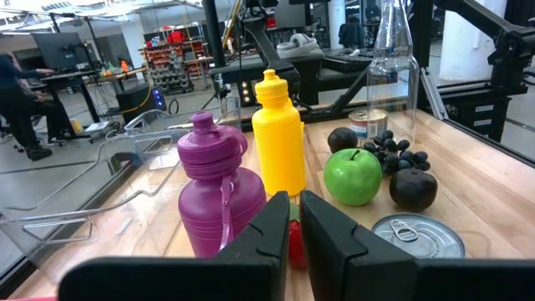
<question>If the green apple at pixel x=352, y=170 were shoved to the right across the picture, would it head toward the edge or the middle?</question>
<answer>the edge</answer>
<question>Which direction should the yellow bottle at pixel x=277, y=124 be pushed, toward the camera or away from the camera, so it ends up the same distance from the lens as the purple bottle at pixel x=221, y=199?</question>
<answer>toward the camera</answer>
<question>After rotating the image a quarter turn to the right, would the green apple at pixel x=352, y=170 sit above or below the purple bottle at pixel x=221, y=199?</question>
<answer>below</answer>
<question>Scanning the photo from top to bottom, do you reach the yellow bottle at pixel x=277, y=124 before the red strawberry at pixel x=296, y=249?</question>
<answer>yes</answer>
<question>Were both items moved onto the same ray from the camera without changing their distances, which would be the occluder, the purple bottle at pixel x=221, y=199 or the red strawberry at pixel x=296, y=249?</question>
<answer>the purple bottle</answer>
